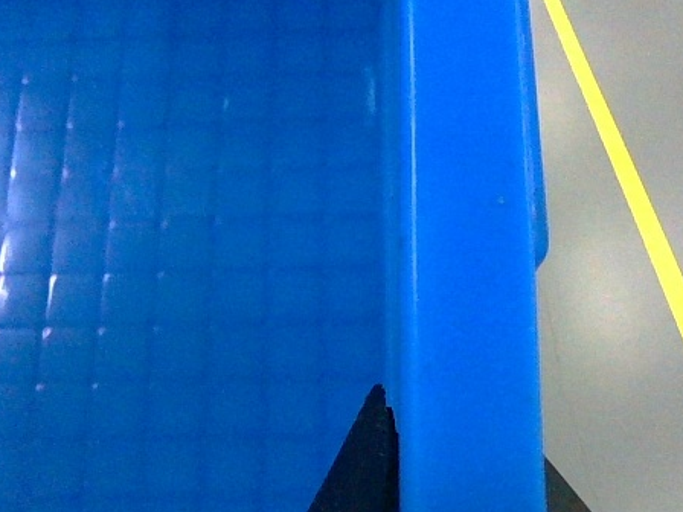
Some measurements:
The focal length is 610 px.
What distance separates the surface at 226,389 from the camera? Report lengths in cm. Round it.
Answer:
23 centimeters.
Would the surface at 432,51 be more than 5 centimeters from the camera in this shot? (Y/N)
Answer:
Y
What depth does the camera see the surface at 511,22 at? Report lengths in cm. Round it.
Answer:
Depth: 8 centimeters.
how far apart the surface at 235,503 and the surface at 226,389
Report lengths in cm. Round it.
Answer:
It comes to 4 centimeters.
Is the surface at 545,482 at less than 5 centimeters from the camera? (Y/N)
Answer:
N
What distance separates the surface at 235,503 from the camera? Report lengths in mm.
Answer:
Depth: 217 millimeters.
